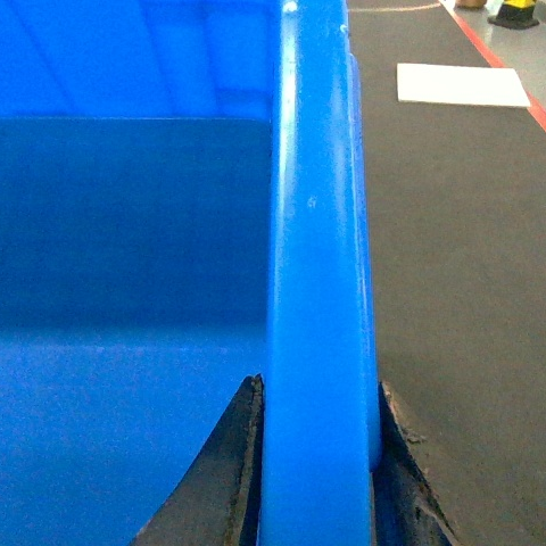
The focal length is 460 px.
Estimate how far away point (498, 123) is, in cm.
77.3
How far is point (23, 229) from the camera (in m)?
0.268
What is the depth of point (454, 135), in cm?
74.6
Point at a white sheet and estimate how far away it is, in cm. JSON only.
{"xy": [461, 85], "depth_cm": 88.5}
